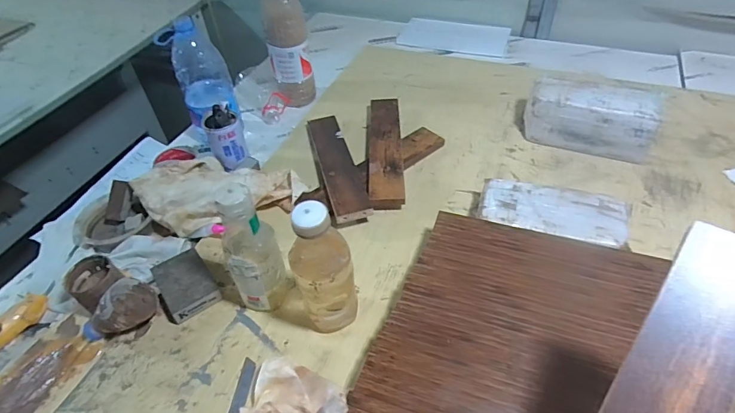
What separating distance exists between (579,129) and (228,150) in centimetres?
63.8

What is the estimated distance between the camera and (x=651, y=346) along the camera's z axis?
0.286m

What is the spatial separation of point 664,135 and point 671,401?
0.769 meters

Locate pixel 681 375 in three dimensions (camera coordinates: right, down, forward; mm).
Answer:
(201, 108, 273)

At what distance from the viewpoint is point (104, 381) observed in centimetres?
53.7

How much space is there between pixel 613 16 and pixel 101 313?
128.2 centimetres

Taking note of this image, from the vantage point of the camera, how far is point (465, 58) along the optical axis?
3.678 feet

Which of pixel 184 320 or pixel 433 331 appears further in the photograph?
pixel 184 320

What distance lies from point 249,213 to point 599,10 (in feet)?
3.535

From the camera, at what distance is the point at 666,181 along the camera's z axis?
0.754 metres

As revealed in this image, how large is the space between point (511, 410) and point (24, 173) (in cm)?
136.2

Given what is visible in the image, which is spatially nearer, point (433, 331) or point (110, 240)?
point (433, 331)

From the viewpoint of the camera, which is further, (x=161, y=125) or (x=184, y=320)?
(x=161, y=125)

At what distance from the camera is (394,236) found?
0.690m

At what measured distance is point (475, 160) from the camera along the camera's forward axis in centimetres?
81.1

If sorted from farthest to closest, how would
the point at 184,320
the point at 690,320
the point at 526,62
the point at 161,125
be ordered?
the point at 161,125 > the point at 526,62 > the point at 184,320 > the point at 690,320

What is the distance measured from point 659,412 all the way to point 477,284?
28.3cm

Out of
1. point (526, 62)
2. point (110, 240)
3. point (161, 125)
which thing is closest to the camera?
point (110, 240)

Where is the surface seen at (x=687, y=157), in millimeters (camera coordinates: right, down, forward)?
(601, -91, 802)

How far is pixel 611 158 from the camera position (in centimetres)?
79.6

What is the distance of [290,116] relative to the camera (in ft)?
3.191

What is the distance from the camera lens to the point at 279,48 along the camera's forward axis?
0.891 meters

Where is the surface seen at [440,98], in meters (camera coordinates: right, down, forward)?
(0.163, -0.242, 0.959)
